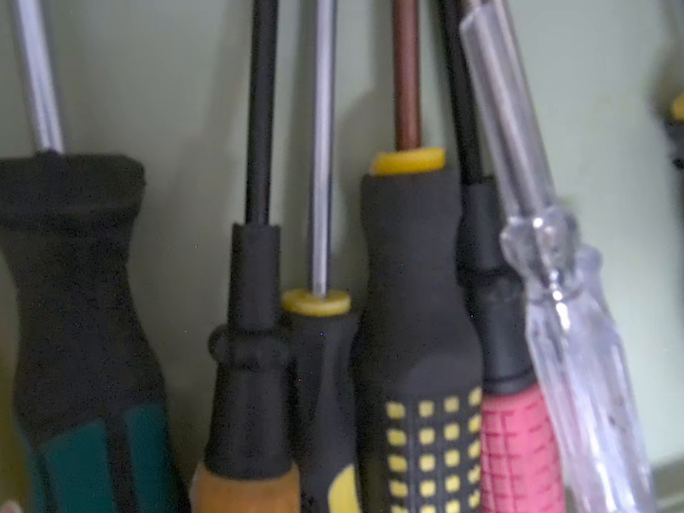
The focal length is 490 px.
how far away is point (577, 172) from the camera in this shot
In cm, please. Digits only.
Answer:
11.8
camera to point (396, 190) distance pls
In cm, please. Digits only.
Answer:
9.4
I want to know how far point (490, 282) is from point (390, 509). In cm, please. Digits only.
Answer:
4.9
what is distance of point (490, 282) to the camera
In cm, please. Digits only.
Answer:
10.5
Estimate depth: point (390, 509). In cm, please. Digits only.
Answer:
10.1
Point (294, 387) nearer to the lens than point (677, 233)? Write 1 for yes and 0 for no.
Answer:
1
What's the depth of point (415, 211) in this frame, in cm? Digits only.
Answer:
9.5
